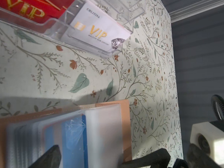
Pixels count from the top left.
The white card seen at (x=96, y=27): how far in front of the fingers, along the direction the hand points?
Answer:
Approximately 11 cm
How much should the claw move across and up or down to aim at the white card seen at (x=96, y=27)?
Answer:
3 cm to the left / 7 cm up
What is the distance that the fingertips are from the red card seen at (x=23, y=4)?
Answer:
Approximately 14 cm
